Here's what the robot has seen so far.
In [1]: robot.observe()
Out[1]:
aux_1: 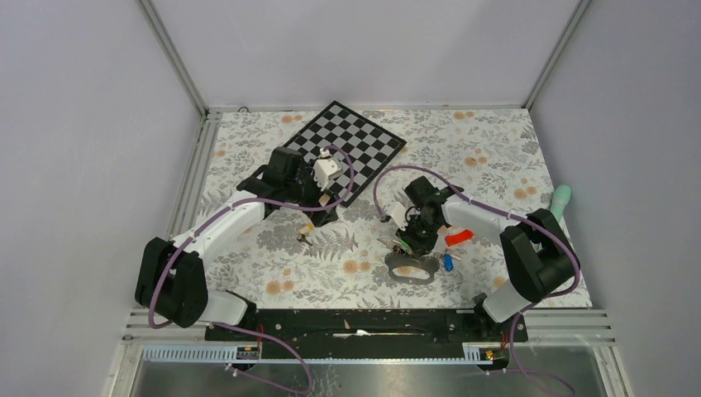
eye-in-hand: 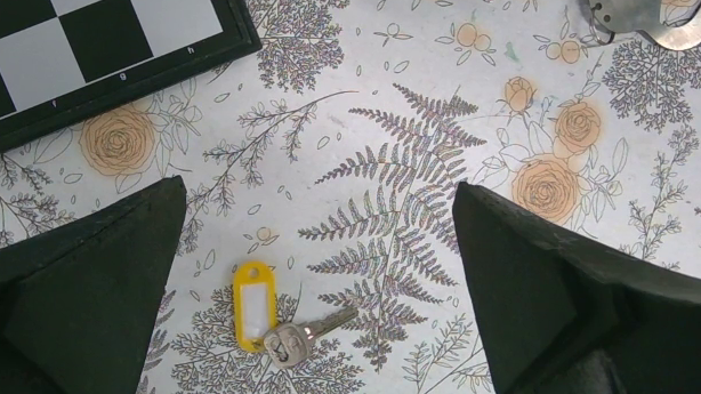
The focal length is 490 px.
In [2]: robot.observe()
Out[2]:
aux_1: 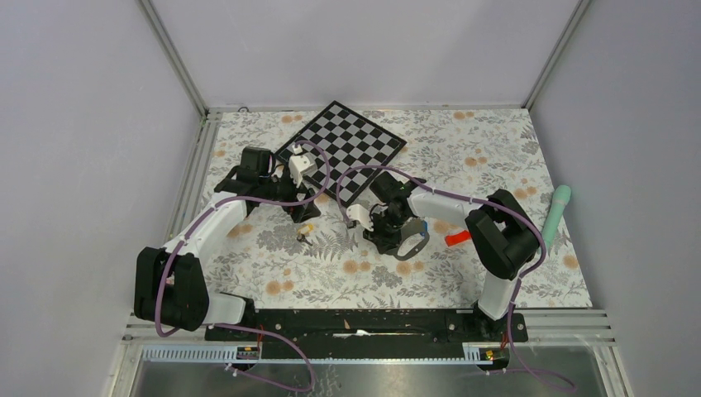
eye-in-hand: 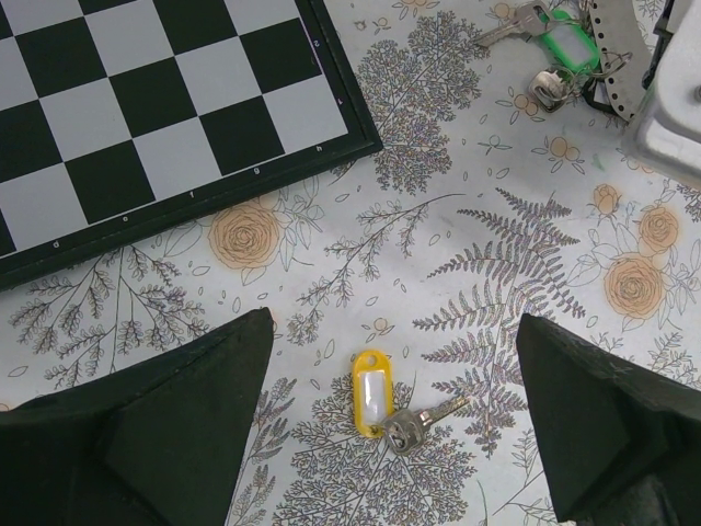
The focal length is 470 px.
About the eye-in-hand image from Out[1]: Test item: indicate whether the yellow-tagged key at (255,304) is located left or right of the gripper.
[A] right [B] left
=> B
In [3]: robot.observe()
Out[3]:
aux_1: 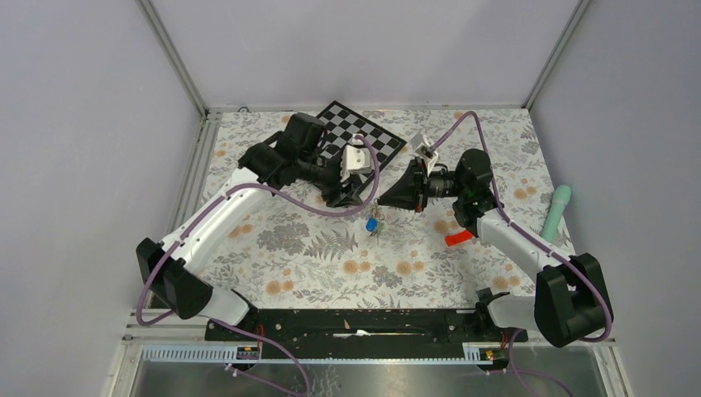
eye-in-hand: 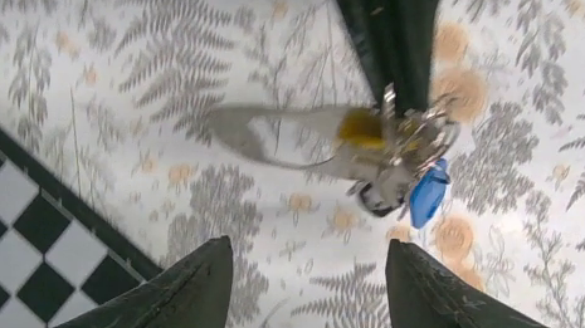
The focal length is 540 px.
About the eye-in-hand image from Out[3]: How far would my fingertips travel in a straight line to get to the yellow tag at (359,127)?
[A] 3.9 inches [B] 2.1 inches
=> B
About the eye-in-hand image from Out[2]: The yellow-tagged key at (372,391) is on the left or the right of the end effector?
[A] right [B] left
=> B
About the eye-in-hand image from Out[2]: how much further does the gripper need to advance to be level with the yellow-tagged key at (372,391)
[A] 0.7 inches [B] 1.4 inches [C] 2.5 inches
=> B
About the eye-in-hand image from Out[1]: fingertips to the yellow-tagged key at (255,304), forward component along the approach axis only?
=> 0.7 inches.
